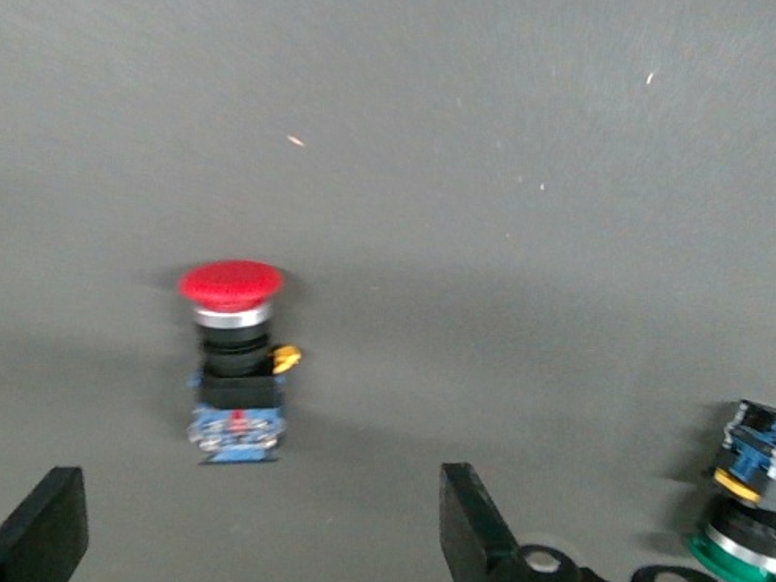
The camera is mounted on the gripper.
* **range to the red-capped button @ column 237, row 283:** 23.3 centimetres
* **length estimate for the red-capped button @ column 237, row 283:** 3.9 centimetres
